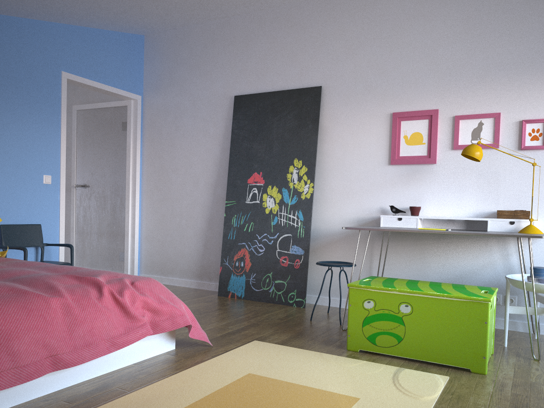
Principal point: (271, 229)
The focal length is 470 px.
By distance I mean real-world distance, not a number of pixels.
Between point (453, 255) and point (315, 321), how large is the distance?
4.06ft

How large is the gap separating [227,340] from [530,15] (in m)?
3.23

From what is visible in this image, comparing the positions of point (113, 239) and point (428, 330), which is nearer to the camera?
point (428, 330)

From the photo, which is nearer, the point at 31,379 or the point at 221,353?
the point at 31,379

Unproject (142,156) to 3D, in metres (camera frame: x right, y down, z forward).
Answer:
(-1.49, -0.84, 5.43)

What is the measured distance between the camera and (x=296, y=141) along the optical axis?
4374 millimetres

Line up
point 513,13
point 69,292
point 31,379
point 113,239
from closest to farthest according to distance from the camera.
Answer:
point 31,379 → point 69,292 → point 513,13 → point 113,239

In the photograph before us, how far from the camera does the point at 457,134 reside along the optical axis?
3747 millimetres

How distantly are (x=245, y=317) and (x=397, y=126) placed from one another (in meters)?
2.04

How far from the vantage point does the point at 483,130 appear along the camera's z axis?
3662 millimetres

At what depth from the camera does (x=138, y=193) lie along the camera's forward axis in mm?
5409

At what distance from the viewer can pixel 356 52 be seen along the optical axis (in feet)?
13.6

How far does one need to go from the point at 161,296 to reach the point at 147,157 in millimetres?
3096

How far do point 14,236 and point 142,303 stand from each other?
220 centimetres

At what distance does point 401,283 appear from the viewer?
2987mm

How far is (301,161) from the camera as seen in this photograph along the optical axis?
433cm

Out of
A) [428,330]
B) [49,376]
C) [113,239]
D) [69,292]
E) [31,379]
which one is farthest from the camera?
[113,239]

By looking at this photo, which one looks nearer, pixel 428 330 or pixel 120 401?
pixel 120 401

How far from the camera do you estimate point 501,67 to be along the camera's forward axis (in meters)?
3.60

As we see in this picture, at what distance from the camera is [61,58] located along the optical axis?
4481mm

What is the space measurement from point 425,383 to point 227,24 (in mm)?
3988

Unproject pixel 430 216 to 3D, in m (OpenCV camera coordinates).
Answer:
(1.31, -0.11, 3.87)

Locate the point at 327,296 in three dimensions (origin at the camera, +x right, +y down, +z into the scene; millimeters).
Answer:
(512, 616, 4337)
